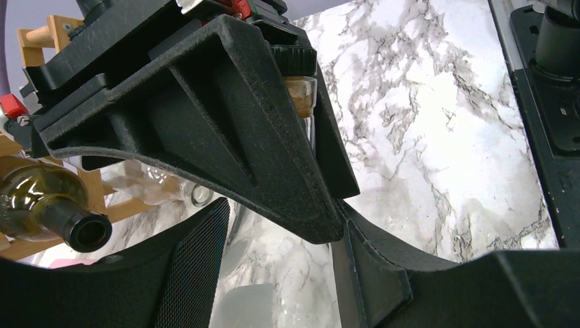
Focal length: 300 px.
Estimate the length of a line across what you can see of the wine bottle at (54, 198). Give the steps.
Physical size ≈ 6.9 cm
Opposite edges: (46, 241), (61, 167)
Size in pixels = √((61 − 46)² + (241 − 167)²) = 76 px
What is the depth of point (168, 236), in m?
0.093
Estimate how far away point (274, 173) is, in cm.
10.4
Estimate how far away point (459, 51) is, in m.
0.351
